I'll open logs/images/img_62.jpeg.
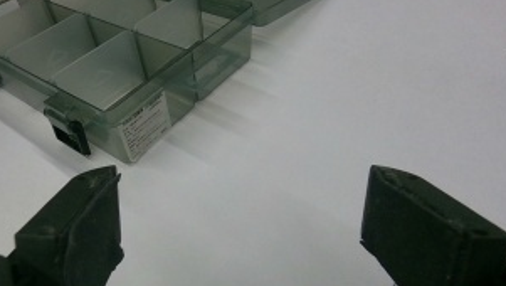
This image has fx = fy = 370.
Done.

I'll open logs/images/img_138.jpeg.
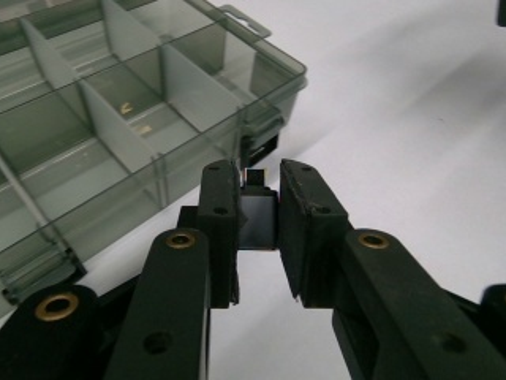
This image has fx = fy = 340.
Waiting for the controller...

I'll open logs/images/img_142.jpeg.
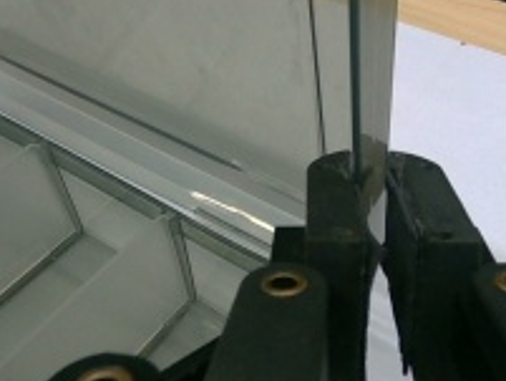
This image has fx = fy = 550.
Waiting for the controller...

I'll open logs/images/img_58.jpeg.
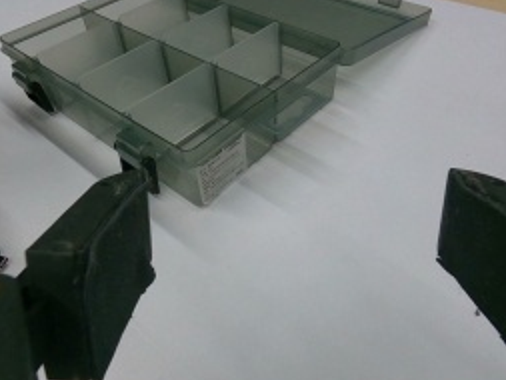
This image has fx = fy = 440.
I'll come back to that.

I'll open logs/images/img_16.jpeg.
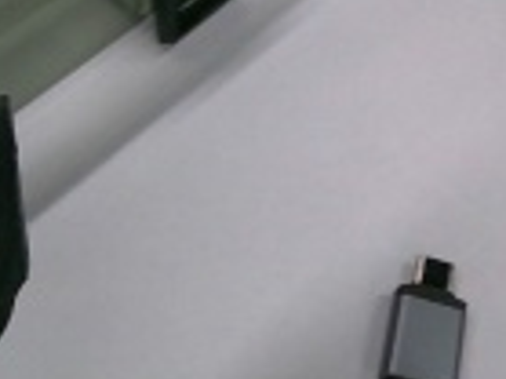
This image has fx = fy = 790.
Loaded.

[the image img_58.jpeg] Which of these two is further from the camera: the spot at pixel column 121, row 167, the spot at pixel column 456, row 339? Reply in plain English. My answer is the spot at pixel column 121, row 167.
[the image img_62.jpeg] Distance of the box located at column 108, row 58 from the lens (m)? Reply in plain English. Somewhere near 0.217 m.
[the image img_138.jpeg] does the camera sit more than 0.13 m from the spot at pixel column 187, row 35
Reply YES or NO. YES.
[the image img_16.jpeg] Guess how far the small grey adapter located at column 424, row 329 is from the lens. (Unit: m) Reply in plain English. About 0.151 m.
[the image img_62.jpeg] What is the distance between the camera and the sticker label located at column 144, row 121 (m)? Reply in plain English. 0.195 m.
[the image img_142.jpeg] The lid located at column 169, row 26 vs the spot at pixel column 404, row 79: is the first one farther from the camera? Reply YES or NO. NO.
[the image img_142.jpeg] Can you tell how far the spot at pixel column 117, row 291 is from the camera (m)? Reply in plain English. It's 0.135 m away.
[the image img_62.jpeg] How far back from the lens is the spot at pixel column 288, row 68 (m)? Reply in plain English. I'd say 0.265 m.
